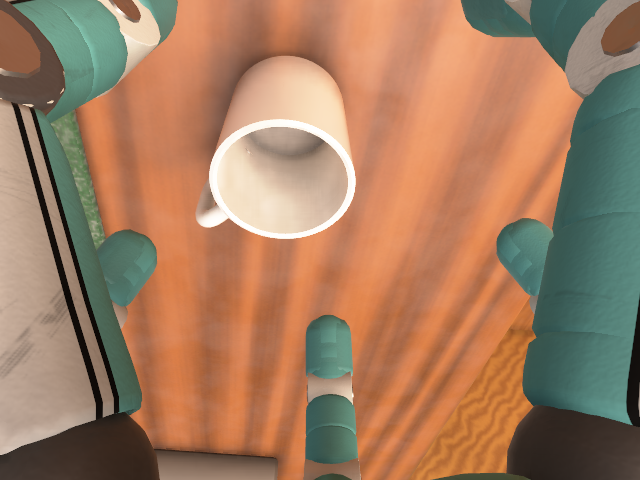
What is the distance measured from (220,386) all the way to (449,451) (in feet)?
3.675

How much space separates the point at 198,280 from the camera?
0.442 meters

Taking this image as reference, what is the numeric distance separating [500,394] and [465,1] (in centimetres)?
172.7

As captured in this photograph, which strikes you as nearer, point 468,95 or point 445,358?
point 468,95

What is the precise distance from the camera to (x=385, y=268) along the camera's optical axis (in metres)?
0.435

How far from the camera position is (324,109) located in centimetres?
25.7

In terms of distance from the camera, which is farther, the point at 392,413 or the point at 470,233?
the point at 392,413

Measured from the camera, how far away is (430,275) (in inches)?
17.43

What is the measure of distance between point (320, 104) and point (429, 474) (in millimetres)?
1401

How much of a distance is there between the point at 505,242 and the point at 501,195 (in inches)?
9.78

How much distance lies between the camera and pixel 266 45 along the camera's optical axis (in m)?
0.296

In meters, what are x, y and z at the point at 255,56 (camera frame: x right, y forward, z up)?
(-0.041, 0.300, 0.117)

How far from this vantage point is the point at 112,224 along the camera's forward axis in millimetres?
394

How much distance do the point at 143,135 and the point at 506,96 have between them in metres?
0.256

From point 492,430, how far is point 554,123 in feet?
4.668

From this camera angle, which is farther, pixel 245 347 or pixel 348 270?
pixel 245 347

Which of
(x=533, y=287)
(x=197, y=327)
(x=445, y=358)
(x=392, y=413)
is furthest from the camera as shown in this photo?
(x=392, y=413)

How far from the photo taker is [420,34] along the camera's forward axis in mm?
293

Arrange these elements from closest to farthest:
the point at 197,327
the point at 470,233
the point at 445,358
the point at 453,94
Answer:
the point at 453,94 < the point at 470,233 < the point at 197,327 < the point at 445,358

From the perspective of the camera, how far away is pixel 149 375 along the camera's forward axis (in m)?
0.552

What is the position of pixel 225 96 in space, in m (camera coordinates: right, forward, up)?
(-0.064, 0.318, 0.097)

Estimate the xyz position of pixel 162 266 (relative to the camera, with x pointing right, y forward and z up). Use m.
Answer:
(-0.144, 0.429, -0.024)

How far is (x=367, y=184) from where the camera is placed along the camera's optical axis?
1.214 ft
